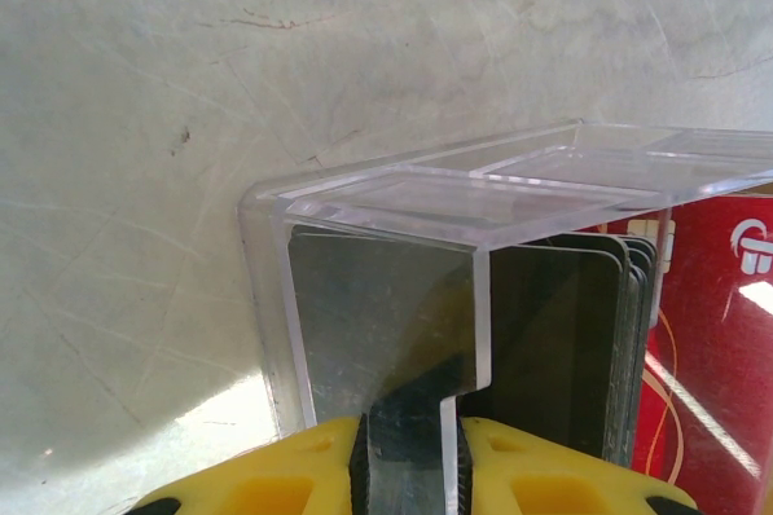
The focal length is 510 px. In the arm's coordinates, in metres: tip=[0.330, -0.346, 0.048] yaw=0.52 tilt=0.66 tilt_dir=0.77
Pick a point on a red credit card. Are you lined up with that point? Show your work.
Red credit card: pixel (741, 284)
Spot straight below the gripper: (411, 444)
Error right in the image ≈ 0.055 m
Error up in the image ≈ 0.027 m
Image right, in the arm's axes = (cos(yaw), sin(yaw)) = (cos(0.52), sin(0.52)) = (0.868, 0.497)
Image up, in the arm's axes = (-sin(yaw), cos(yaw)) = (-0.497, 0.868)
Move = error right × image right + error up × image up = 0.055 × (0.868, 0.497) + 0.027 × (-0.497, 0.868) = (0.034, 0.051) m
New position = tip + move = (0.330, -0.346) + (0.034, 0.051) = (0.364, -0.295) m
Distance to move = √(0.034² + 0.051²) = 0.061 m
Lined up (within 0.02 m)? 0.061 ≥ 0.02, so no
